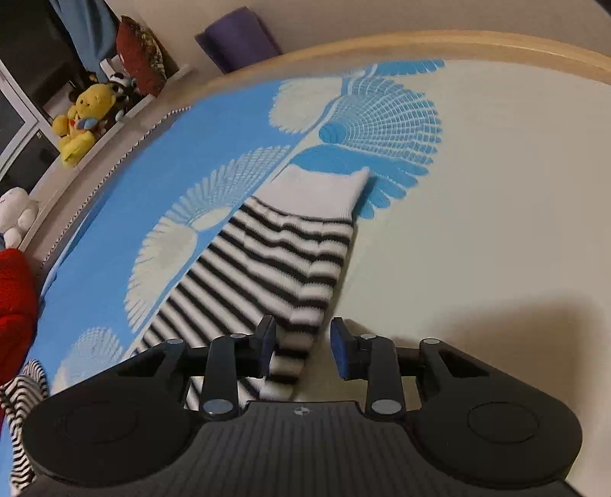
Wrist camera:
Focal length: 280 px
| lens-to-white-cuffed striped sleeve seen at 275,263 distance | 205 millimeters |
